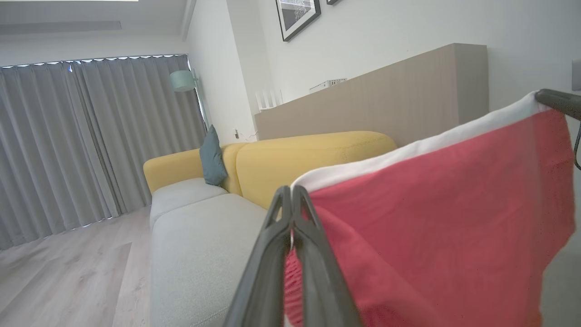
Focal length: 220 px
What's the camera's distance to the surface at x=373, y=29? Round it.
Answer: Roughly 108 cm from the viewpoint.
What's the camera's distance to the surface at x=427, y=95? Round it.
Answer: Roughly 71 cm from the viewpoint.
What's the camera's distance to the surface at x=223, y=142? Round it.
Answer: Roughly 294 cm from the viewpoint.
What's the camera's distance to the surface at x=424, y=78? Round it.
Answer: Roughly 70 cm from the viewpoint.
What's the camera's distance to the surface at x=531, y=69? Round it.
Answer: Roughly 65 cm from the viewpoint.
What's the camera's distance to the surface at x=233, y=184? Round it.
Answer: Roughly 175 cm from the viewpoint.
